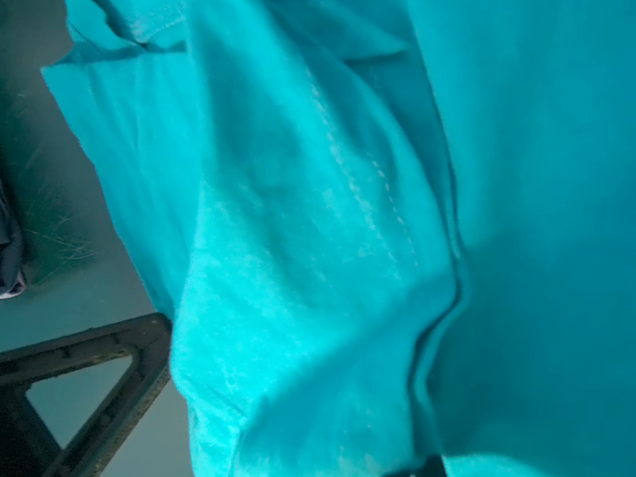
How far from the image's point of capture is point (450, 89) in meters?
0.070

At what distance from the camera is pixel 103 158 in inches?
6.71

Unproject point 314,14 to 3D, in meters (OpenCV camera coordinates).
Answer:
(0.000, -0.041, 0.080)

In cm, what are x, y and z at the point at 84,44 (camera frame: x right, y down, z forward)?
(-8.1, -6.5, 16.4)

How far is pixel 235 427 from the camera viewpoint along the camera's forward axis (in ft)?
0.460

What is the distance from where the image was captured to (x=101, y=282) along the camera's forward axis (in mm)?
255

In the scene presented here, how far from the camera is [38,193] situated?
0.291 meters

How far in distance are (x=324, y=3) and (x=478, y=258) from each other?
5.7 centimetres

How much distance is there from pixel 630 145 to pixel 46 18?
249 millimetres

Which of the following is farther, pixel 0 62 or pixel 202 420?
pixel 0 62

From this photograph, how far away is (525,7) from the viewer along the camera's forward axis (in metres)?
0.061

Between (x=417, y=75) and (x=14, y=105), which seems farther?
(x=14, y=105)

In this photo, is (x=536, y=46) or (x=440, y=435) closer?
(x=536, y=46)

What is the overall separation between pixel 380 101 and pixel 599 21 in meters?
0.039

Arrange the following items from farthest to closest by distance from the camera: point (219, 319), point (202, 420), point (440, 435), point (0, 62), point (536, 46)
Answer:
point (0, 62) → point (202, 420) → point (219, 319) → point (440, 435) → point (536, 46)

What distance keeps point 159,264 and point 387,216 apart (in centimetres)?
11.3

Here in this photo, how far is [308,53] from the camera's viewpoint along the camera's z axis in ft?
0.261

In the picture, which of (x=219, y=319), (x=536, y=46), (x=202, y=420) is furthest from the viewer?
(x=202, y=420)

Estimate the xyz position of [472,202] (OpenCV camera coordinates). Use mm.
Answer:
(31, -7, 73)

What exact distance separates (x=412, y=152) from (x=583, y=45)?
34mm

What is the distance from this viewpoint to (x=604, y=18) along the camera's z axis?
55mm

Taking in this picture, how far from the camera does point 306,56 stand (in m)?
0.079

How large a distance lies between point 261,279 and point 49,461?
11.7cm
